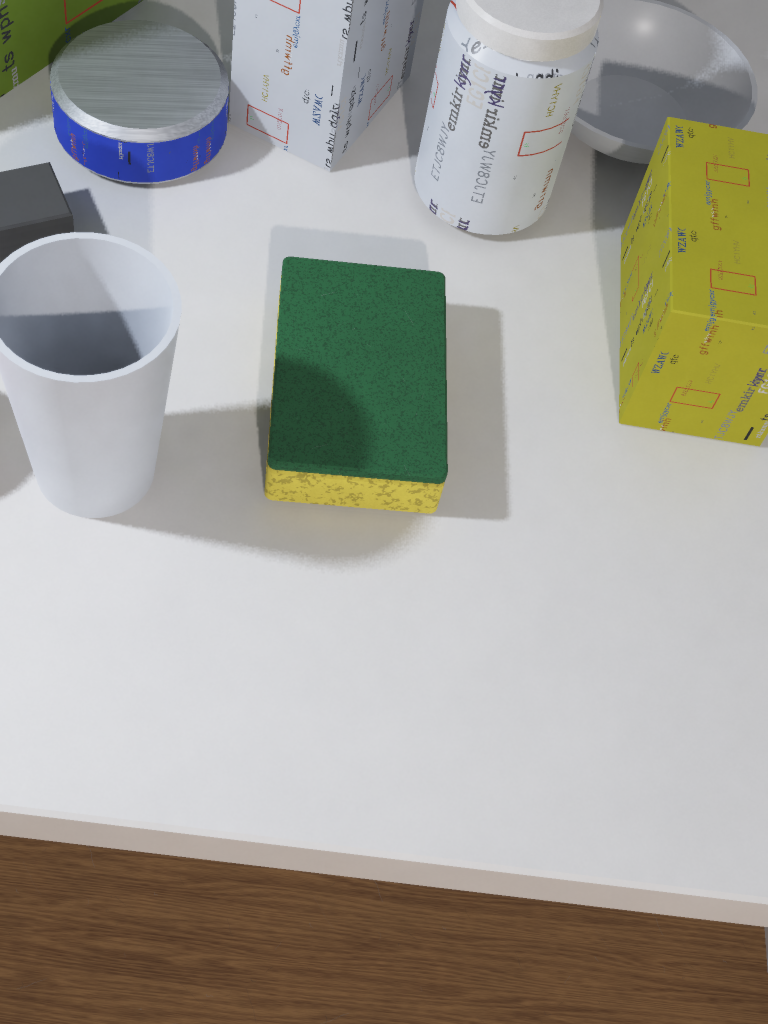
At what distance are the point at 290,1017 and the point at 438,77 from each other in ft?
2.520

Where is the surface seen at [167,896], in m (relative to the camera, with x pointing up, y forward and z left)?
(-0.316, 1.137, 0.178)

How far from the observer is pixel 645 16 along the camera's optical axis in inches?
29.54

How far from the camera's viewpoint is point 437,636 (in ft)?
1.834

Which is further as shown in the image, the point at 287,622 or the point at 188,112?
the point at 188,112

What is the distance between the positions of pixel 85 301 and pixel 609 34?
1.210ft

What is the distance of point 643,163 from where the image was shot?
706 mm

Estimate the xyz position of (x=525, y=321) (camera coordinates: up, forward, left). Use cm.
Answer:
(9.0, 65.6, -6.7)

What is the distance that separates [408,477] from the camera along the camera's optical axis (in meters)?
0.565

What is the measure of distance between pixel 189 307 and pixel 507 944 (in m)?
0.716

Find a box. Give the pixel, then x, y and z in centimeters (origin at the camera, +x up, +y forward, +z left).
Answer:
(697, 287), at (9.3, 57.3, -13.0)

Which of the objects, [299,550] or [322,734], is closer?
[322,734]

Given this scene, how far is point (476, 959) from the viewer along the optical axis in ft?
3.749

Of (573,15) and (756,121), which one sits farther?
(756,121)

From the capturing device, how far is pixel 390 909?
1156mm

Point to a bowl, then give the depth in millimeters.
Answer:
[659, 78], 756 millimeters

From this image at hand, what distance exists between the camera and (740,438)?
630 mm

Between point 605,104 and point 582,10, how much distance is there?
153mm

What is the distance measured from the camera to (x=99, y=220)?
655mm
